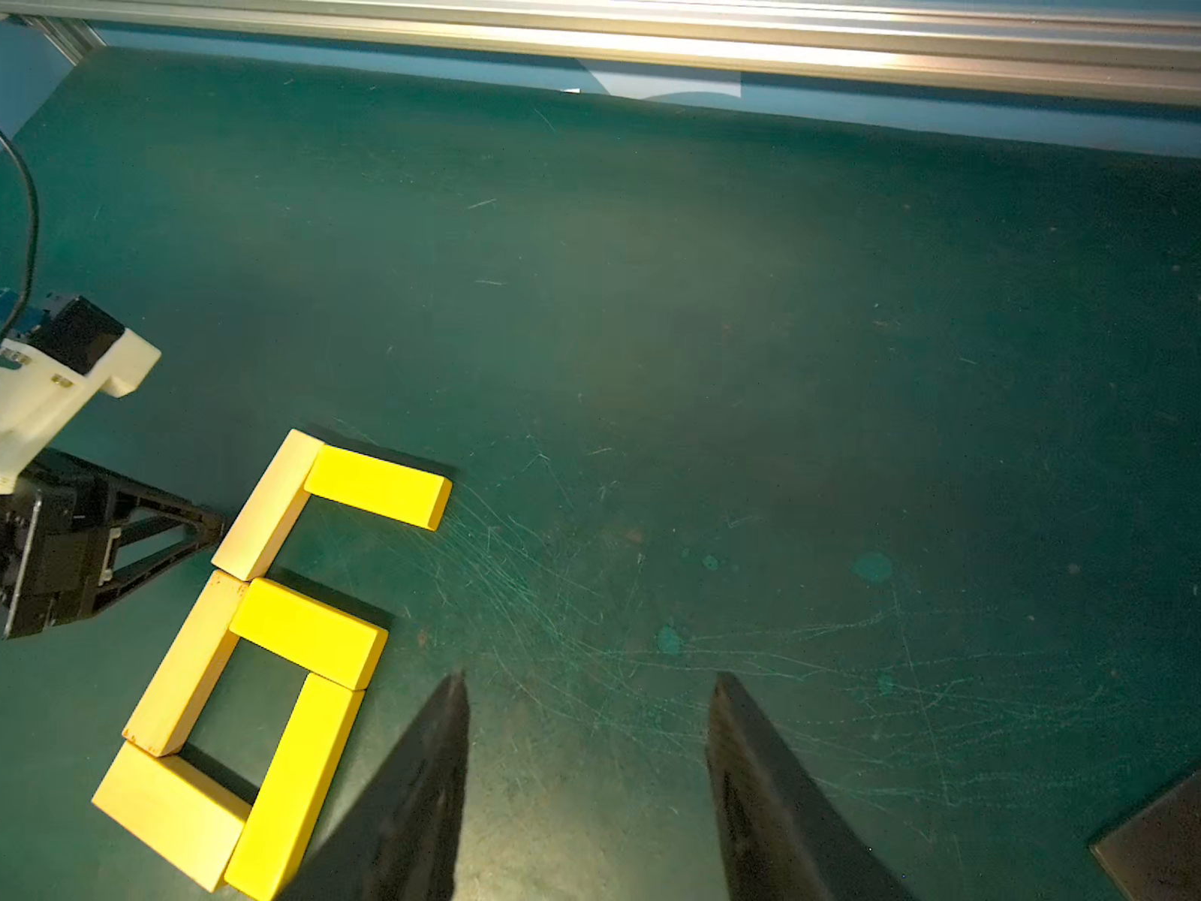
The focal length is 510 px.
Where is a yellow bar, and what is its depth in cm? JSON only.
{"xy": [400, 492], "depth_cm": 31.8}
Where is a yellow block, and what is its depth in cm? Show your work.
Pixel: (270, 849)
Opposite edges: (265, 778), (323, 802)
Size in the image = sqrt((323 - 265)^2 + (802 - 778)^2) = 63 px
Real size ≈ 3.5 cm
Depth = focal length * real size / size in the image = 510 * 3.5 / 63 = 28.3 cm
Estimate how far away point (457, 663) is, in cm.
28.8
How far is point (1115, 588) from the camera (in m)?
0.257
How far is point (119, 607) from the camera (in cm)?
33.1
